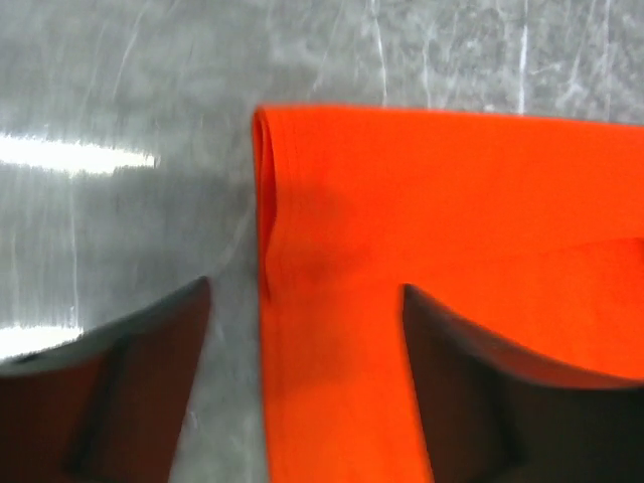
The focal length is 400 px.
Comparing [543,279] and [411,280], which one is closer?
[411,280]

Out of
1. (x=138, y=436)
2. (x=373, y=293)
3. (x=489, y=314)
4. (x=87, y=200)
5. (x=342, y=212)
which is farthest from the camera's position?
(x=489, y=314)

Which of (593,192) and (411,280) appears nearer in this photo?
(411,280)

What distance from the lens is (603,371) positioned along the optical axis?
1.239ft

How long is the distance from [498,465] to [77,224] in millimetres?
188

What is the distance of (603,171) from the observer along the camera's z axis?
1.094 feet

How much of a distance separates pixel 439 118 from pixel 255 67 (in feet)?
0.389

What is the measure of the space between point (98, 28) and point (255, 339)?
0.560 ft

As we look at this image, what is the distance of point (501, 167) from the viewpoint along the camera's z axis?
0.911 feet

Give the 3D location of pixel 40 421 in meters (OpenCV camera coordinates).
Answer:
(-0.043, 0.027, 0.060)

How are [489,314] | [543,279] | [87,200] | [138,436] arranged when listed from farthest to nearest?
[543,279]
[489,314]
[87,200]
[138,436]

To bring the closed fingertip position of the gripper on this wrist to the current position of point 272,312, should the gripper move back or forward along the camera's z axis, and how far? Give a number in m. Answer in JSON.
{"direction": "forward", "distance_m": 0.075}

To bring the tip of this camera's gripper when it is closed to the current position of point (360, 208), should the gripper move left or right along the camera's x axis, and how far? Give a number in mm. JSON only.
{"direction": "right", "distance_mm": 30}

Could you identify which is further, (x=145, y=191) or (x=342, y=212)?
(x=342, y=212)

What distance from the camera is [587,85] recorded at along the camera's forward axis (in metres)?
0.321

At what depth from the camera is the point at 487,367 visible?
0.073 meters

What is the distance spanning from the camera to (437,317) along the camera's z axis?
107 mm

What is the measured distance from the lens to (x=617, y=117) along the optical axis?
343 mm

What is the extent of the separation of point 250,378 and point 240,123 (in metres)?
0.142

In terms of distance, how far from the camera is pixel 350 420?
10.04 inches

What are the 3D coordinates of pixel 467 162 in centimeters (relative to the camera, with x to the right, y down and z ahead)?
(9.9, -5.5, 26.4)

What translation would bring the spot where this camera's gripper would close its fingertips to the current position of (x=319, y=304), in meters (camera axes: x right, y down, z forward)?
(0.005, 0.018, 0.085)

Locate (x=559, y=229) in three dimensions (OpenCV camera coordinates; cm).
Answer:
(19.5, -1.2, 31.9)

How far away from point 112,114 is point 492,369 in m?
0.187

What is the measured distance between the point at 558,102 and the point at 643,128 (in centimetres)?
11.5

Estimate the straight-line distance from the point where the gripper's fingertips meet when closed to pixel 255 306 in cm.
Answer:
8.0

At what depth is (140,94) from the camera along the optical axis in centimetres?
18.4
